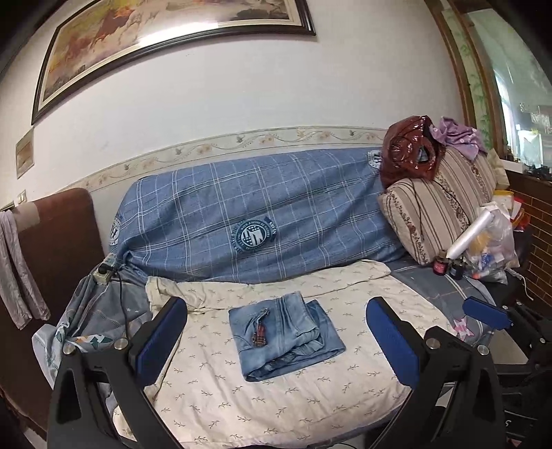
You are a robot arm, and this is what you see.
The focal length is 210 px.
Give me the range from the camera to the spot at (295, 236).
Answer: roughly 746 mm
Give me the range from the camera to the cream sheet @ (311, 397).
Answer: roughly 322 mm
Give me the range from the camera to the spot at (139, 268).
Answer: roughly 642 mm
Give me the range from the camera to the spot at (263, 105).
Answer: roughly 893 mm
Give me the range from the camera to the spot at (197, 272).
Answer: roughly 664 mm
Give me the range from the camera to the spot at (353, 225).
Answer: roughly 773 mm
